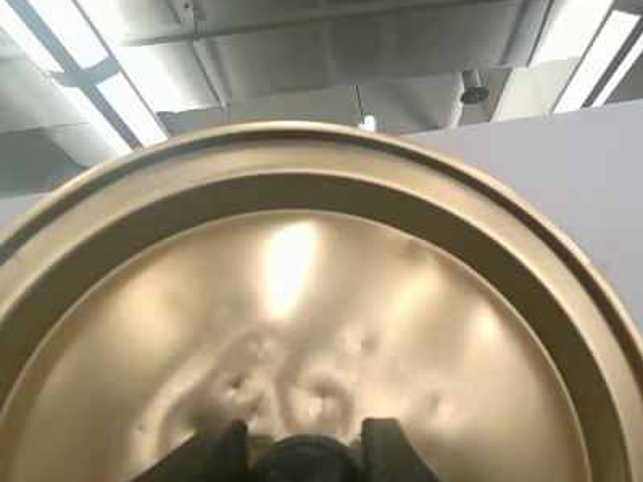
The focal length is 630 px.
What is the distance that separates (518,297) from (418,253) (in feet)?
0.087

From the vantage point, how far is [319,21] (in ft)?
4.215

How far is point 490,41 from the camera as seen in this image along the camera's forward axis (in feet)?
4.553

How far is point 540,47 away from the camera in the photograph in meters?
1.420

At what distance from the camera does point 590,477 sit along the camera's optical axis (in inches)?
5.34

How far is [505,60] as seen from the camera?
57.38 inches

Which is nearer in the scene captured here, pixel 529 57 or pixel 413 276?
pixel 413 276

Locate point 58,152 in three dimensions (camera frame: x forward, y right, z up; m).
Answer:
(2.107, -0.839, 0.281)

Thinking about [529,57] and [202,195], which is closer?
[202,195]

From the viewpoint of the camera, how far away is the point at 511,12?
1.301m

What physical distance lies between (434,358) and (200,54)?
1292 mm

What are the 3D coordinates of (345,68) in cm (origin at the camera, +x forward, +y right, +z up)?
(143.5, 5.7, 38.4)

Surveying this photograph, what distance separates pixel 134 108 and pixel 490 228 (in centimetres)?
126.5

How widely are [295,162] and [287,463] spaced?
7.2 centimetres

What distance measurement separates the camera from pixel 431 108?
1.961 metres

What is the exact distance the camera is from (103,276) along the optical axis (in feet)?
0.505

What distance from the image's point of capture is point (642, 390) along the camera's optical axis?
134 millimetres

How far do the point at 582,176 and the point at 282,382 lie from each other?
366 mm

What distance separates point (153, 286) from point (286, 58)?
1288 millimetres

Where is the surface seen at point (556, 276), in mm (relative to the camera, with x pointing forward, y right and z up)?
(144, 56, -8)
